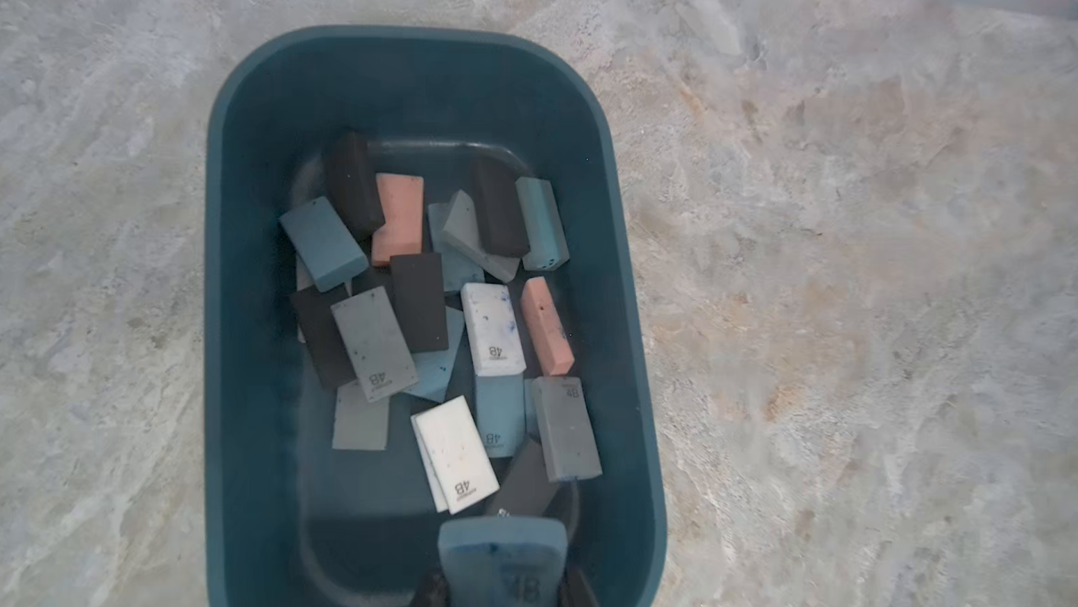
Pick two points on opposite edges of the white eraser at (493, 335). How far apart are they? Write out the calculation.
True span: about 4.5 cm
Opposite edges: (482, 283), (502, 375)
Span in pixels = sqrt((502 - 482)^2 + (375 - 283)^2) = 94 px
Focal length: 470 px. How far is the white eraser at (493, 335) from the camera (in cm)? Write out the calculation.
Depth = focal length * true span / span in pixels = 470 * 4.5 / 94 = 22.5 cm
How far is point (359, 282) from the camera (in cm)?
23.6
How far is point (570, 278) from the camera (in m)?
0.243
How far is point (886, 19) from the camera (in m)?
0.348
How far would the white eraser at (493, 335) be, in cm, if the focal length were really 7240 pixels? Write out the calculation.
Depth = focal length * true span / span in pixels = 7240 * 4.5 / 94 = 346.6 cm
